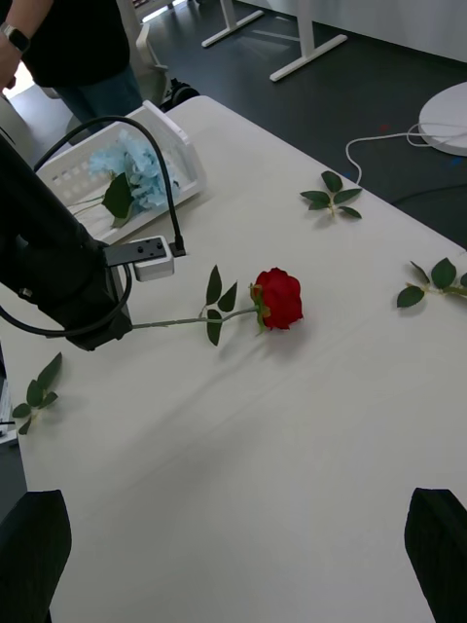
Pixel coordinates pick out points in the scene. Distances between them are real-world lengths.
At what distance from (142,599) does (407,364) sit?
16.71 inches

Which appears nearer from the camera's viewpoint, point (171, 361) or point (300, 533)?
point (300, 533)

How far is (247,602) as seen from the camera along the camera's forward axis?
0.402 meters

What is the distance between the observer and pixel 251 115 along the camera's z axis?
7.950 ft

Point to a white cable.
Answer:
(385, 137)

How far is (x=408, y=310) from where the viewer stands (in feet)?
1.760

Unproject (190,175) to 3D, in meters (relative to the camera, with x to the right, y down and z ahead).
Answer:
(-0.083, -0.297, 0.828)

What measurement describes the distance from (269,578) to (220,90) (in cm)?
300.4

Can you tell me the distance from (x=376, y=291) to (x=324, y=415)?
0.205 meters

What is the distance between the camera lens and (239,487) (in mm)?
469

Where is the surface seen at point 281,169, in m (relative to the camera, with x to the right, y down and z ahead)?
(0.110, -0.298, 0.794)

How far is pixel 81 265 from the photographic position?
348mm

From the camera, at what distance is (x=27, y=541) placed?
3.46 inches

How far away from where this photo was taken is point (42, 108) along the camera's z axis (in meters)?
3.566

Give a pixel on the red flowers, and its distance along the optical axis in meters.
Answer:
(279, 297), 0.531 meters

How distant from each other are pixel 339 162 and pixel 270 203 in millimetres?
1386

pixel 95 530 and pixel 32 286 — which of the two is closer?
pixel 32 286

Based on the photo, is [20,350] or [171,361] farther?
[20,350]

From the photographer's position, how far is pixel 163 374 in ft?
1.952
